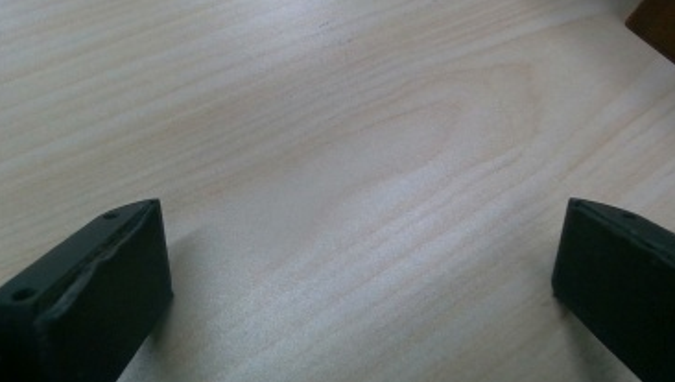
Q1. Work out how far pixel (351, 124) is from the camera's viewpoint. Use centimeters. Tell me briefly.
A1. Pixel (351, 124) is at a depth of 12.1 cm.

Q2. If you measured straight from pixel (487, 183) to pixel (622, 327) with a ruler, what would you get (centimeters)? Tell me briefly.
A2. The distance of pixel (487, 183) from pixel (622, 327) is about 5.0 cm.

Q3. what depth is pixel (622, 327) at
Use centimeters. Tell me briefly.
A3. Looking through the camera, pixel (622, 327) is about 7.2 cm away.

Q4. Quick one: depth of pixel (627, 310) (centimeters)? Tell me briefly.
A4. Pixel (627, 310) has a depth from the camera of 7.1 cm.

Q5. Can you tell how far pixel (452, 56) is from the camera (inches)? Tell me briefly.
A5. The camera is separated from pixel (452, 56) by 5.3 in.

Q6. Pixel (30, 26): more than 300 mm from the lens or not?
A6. no

